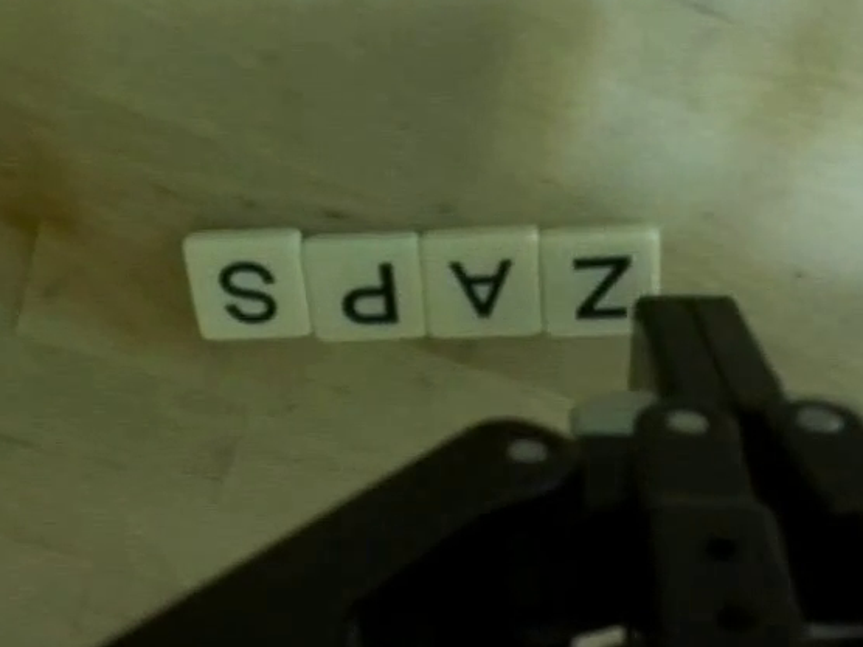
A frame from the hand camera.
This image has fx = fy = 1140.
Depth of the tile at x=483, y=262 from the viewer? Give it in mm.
184
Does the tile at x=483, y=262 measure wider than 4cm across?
no
